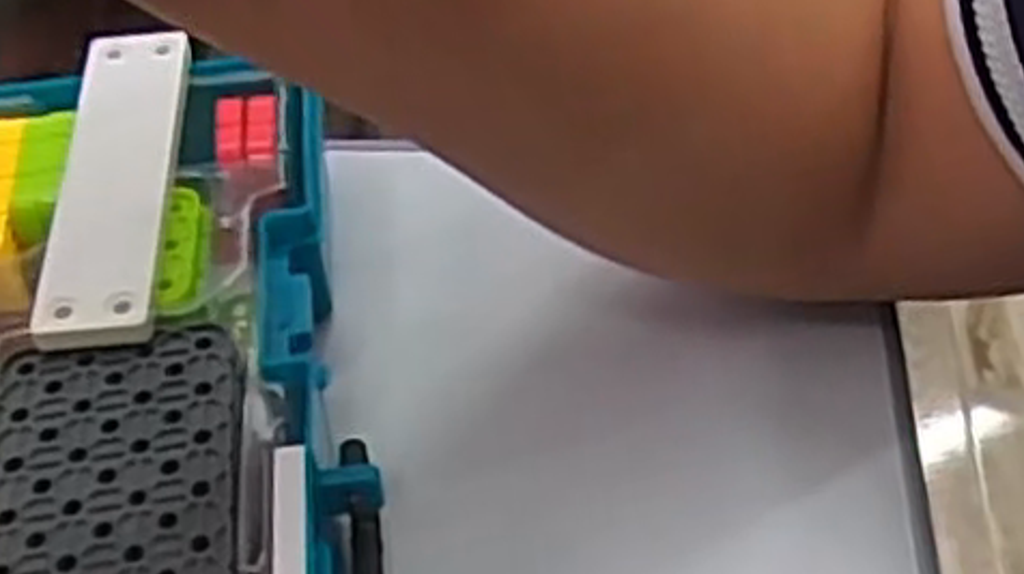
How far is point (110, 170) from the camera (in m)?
0.327
